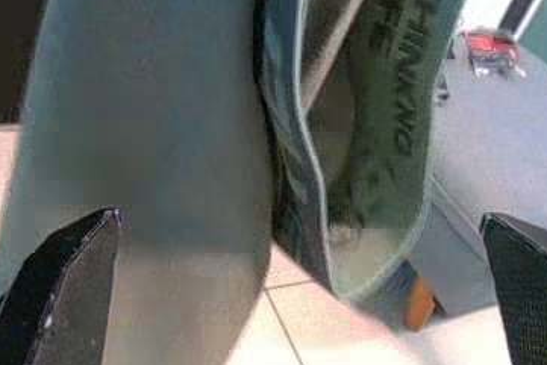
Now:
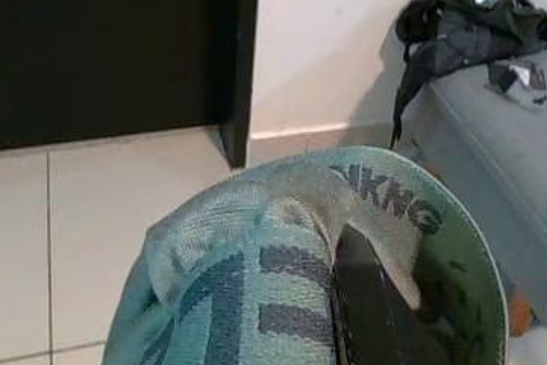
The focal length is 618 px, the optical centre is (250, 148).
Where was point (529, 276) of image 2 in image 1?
[435, 261]
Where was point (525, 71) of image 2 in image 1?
hidden
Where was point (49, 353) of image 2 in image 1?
out of view
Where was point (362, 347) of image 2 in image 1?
on the gripper
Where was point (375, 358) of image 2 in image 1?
on the gripper
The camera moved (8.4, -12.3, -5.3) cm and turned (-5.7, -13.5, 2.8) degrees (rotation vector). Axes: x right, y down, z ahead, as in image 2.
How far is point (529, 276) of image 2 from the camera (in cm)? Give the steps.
Match in image 1: (435, 261)
Lens distortion: small
With the camera's turn undone = (435, 261) rotated by (5.7, 13.5, -2.8) degrees = (610, 193)
Parallax in y = 193 - 276 = -83 px
Pixels from centre = 193 - 148 = 45 px
Depth = (focal length * move down - pixels from centre * move ahead) / parallax = (618 * (-12.3) - 45 * (-5.3)) / (-83) = (-7601.4 - (-238.5)) / (-83) = -7362.9 / (-83) = 88.7 cm
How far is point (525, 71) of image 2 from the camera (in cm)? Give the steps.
Match in image 1: hidden, so can't triangulate
Estimated depth ≈ 94.1 cm
